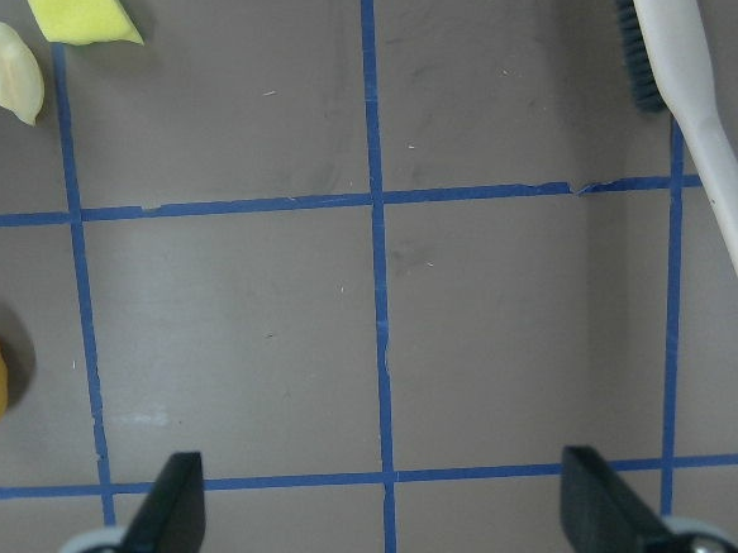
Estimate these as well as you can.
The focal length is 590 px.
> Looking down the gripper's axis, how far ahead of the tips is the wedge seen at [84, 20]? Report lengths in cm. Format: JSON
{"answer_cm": 29.7}
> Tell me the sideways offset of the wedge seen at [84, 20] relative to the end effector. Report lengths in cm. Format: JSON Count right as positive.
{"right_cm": -20.2}
